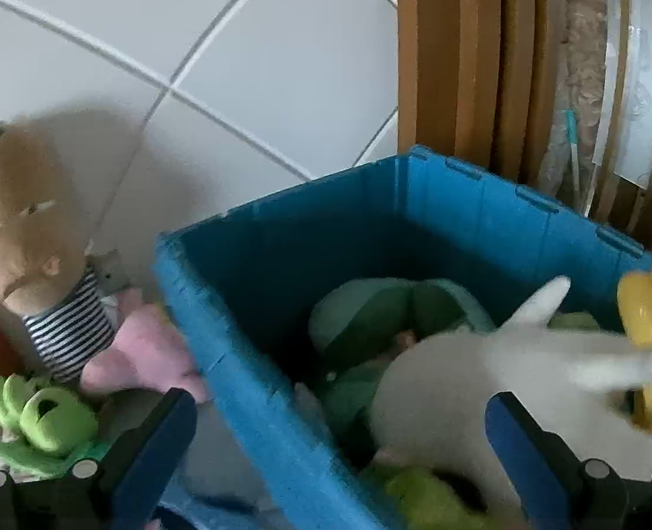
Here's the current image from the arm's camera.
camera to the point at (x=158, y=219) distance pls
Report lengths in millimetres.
612 millimetres, roughly.
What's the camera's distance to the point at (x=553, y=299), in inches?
Its depth is about 11.1 inches.
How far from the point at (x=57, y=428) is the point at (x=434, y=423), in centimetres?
It comes to 47.6 centimetres.
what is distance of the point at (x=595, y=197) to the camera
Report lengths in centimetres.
112.1 centimetres.
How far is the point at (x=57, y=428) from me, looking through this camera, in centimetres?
Its depth is about 35.6 centimetres.
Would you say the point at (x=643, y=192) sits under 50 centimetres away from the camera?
No.
